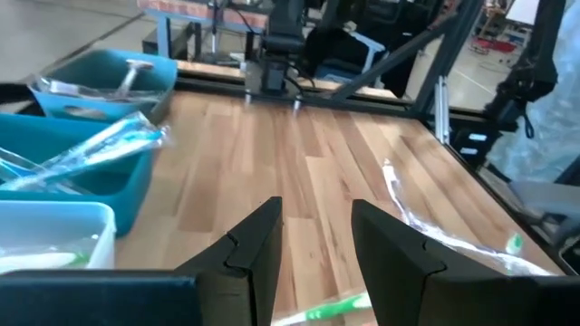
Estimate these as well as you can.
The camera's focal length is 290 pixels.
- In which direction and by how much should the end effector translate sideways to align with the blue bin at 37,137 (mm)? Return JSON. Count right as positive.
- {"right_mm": -309}
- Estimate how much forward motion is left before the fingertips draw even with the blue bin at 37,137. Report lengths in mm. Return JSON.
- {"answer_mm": 233}
